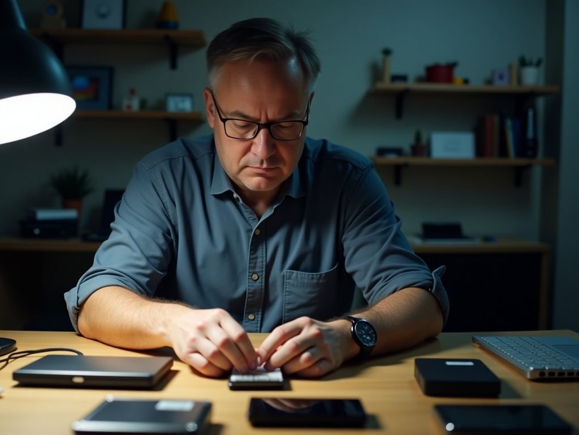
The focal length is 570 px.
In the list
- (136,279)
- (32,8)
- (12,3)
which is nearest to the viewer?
(12,3)

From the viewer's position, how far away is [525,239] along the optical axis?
3432 mm

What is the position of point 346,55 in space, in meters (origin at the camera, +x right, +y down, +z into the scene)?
(0.33, -0.94, 3.34)

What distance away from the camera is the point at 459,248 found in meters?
2.90

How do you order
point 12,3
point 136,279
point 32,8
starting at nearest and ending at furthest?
point 12,3 < point 136,279 < point 32,8

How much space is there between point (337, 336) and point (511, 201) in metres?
2.83

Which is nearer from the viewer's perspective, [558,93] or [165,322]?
[165,322]

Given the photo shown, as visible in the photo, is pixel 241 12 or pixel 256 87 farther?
pixel 241 12

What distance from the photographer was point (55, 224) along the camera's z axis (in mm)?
2879

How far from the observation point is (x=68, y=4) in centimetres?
325

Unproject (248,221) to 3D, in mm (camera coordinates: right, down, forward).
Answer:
(-103, 9, 1428)

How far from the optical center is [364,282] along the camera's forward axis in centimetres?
132

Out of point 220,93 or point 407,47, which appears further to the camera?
point 407,47

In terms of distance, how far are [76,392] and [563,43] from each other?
10.8ft

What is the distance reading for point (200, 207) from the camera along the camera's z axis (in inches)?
56.4

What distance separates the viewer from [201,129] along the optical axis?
10.9 ft

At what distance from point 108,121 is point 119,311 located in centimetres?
249

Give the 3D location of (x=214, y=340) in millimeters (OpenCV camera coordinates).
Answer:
(-113, 184, 851)

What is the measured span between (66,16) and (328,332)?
301cm

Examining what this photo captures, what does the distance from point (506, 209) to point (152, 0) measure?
2.42 meters

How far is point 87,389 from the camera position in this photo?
2.62ft

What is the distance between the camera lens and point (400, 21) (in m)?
3.35

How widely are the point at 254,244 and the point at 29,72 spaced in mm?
720
